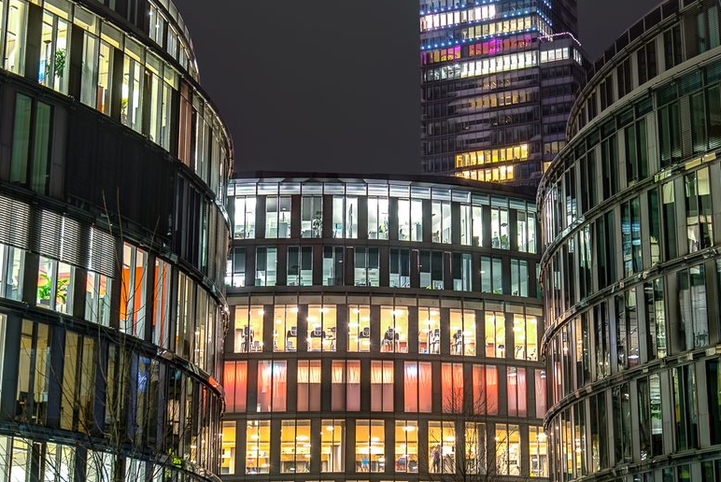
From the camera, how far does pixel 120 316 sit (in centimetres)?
5094

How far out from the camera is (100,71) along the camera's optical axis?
51629 mm

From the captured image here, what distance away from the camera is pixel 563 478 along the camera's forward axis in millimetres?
69037

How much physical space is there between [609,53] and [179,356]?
21.7 meters

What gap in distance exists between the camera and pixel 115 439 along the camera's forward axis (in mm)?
24339

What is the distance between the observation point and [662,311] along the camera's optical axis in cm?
5729

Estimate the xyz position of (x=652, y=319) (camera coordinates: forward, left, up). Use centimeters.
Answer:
(5818, -1135, -308)

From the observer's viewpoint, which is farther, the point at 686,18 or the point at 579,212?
the point at 579,212

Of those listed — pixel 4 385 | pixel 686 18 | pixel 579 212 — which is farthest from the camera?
pixel 579 212

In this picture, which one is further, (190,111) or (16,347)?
(190,111)

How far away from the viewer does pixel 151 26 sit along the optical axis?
185ft

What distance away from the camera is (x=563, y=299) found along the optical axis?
68.9 metres

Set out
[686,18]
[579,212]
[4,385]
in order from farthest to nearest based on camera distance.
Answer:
[579,212], [686,18], [4,385]

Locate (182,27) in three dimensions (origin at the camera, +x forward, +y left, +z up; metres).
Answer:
(60.45, 7.12, 8.57)

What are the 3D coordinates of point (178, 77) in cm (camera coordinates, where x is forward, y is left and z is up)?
(5774, 693, 628)

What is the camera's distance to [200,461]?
61.5 m

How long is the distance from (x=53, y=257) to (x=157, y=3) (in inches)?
525

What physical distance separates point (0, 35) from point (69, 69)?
327 centimetres

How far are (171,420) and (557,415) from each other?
70.9ft

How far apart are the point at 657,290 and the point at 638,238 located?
2638 mm

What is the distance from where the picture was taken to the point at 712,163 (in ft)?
178

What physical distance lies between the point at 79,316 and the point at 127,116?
7990 mm

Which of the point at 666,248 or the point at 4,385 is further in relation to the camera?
the point at 666,248
